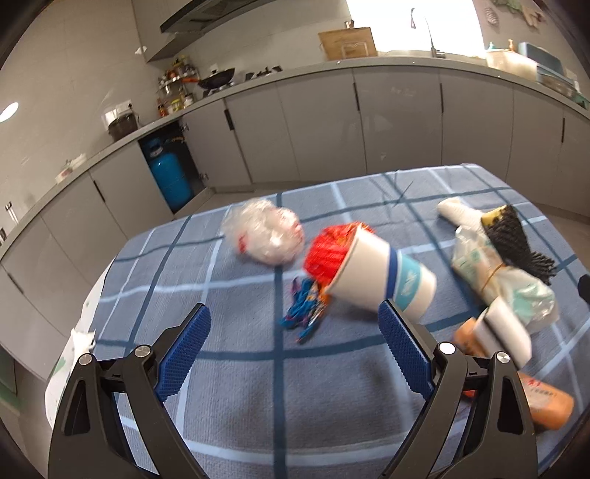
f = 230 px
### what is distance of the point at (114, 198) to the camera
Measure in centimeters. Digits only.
106.4

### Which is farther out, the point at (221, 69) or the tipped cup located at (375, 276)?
point at (221, 69)

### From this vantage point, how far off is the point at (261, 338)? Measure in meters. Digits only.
0.222

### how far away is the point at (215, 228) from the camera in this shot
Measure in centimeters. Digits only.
40.9

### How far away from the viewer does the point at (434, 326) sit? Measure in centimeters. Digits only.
17.9

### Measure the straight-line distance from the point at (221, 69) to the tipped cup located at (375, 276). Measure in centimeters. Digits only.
223.3

